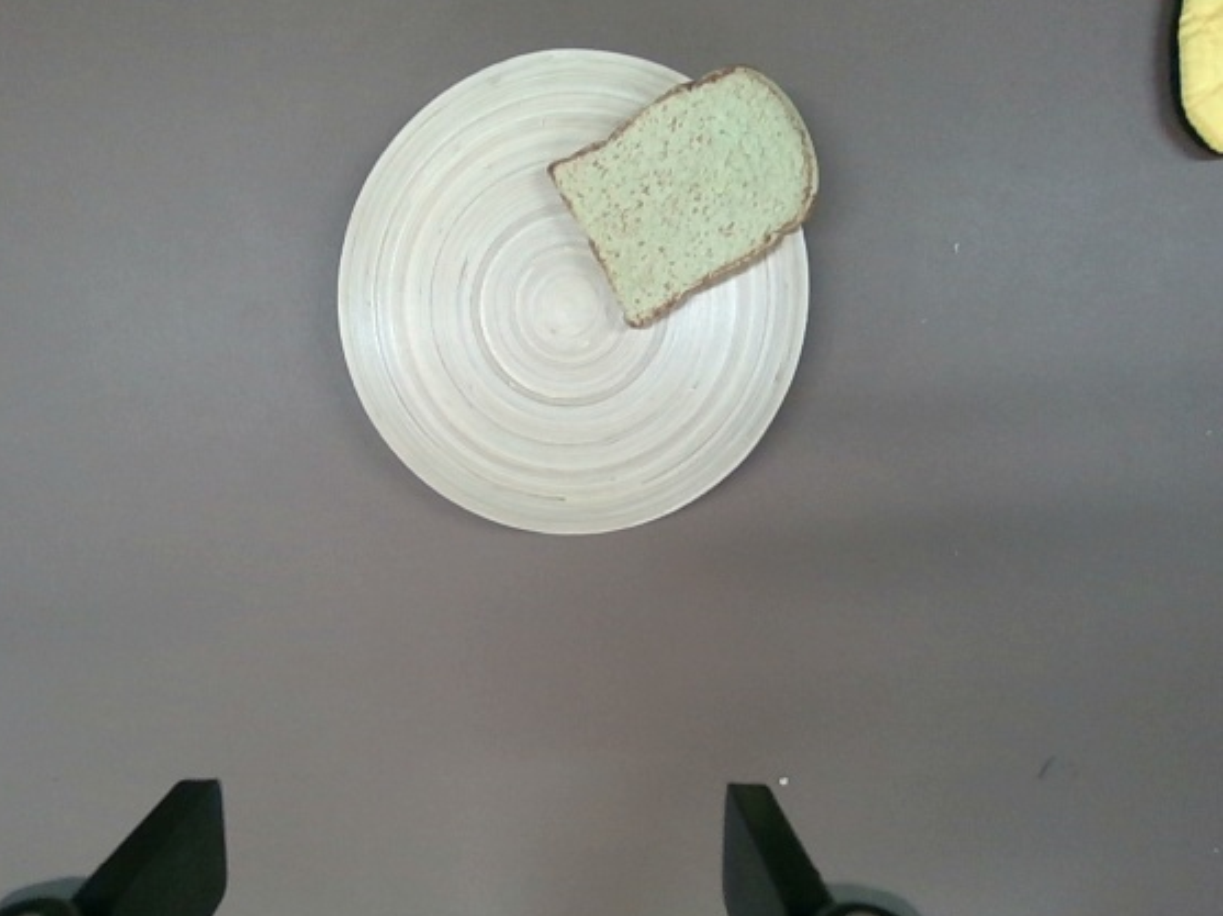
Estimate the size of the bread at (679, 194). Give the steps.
Real size ~ 14.0 cm
Edges: (592, 246), (802, 122)
Size in pixels = sqrt((802 - 592)**2 + (246 - 122)**2) = 244 px
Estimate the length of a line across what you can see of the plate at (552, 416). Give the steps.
Real size ~ 30.0 cm
Edges: (424, 110), (707, 490)
Size in pixels = sqrt((707 - 424)**2 + (490 - 110)**2) = 474 px
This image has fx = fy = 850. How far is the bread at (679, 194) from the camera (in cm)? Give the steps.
Depth = focal length * real size / size in pixels = 850 * 14.0 / 244 = 48.8 cm
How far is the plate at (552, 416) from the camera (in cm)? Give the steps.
Depth = focal length * real size / size in pixels = 850 * 30.0 / 474 = 53.8 cm
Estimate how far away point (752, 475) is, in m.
0.594
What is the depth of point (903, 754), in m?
0.621
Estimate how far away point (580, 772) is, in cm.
64.2
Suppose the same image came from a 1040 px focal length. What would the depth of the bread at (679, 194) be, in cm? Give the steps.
Depth = focal length * real size / size in pixels = 1040 * 14.0 / 244 = 59.7 cm
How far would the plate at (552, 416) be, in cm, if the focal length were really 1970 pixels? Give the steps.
Depth = focal length * real size / size in pixels = 1970 * 30.0 / 474 = 124.7 cm
